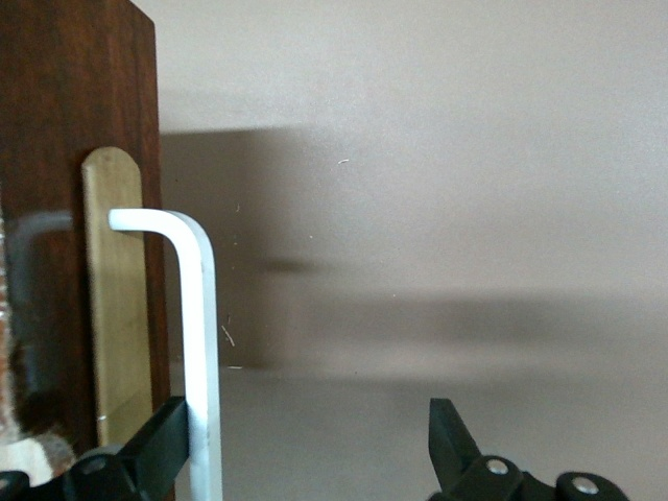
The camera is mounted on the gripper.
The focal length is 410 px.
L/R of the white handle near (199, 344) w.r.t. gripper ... Left
